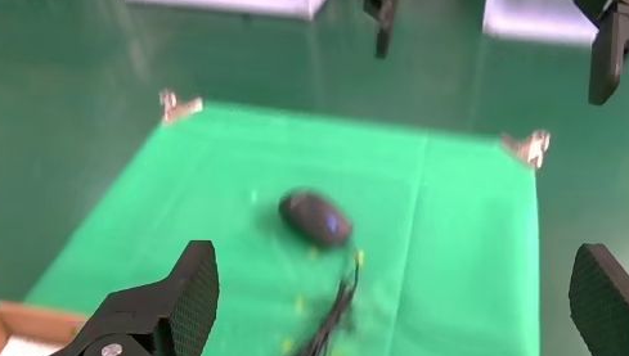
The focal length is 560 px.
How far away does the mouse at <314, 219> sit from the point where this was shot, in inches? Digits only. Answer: 25.4
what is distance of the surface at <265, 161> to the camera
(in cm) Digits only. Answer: 75.9
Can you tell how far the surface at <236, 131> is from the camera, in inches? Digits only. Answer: 31.7
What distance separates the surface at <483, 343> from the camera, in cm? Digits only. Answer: 54.5
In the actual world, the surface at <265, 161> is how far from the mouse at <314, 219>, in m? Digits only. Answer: 0.147
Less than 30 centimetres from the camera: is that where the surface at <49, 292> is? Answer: Nope.
